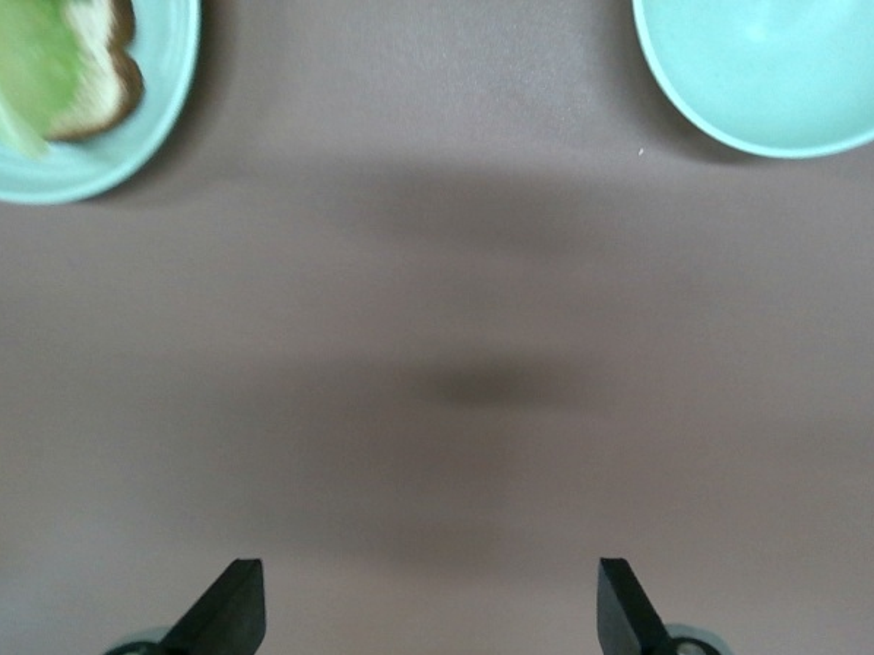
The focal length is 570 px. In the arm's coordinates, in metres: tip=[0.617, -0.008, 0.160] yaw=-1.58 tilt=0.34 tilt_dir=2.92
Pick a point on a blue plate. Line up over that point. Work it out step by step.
Blue plate: at (75, 171)
Going straight down, the gripper lands at: (469, 347)
Offset right in the image ≈ -0.196 m
Offset up in the image ≈ 0.097 m
Image right, in the arm's axes = (cos(yaw), sin(yaw)) = (cos(-1.58), sin(-1.58)) = (-0.009, -1.000)
Image up, in the arm's axes = (-sin(yaw), cos(yaw)) = (1.000, -0.009)
Move = offset right × image right + offset up × image up = -0.196 × (-0.009, -1.000) + 0.097 × (1.000, -0.009) = (0.099, 0.195) m
New position = tip + move = (0.617, -0.008) + (0.099, 0.195) = (0.716, 0.187) m
Length of the move = √(0.099² + 0.195²) = 0.219 m
Lined up already (within 0.02 m)? 0.219 ≥ 0.02, so no
